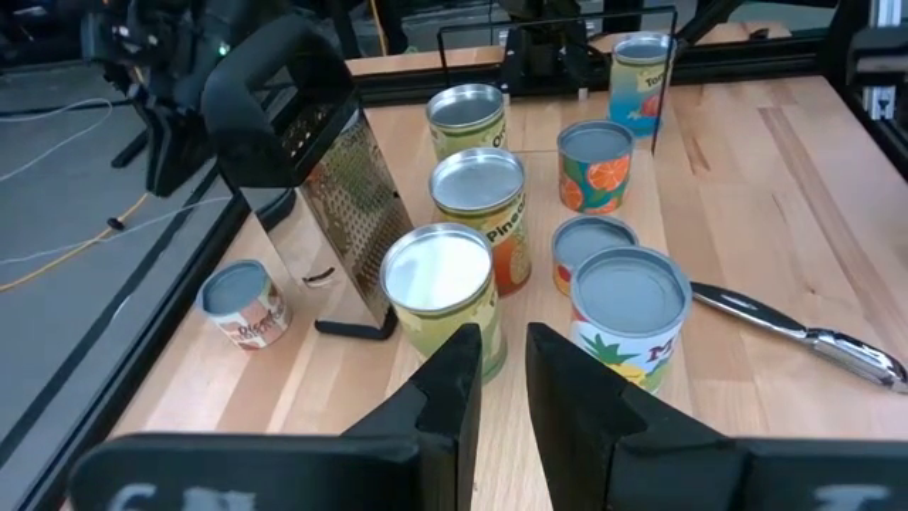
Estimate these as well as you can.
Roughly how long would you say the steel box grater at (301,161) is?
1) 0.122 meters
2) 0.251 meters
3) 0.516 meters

2)

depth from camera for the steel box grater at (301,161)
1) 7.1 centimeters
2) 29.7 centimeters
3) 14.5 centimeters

2)

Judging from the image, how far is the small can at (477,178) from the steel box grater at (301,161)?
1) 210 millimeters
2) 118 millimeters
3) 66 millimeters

2)

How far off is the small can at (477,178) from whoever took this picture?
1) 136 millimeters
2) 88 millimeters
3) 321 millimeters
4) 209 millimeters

3)

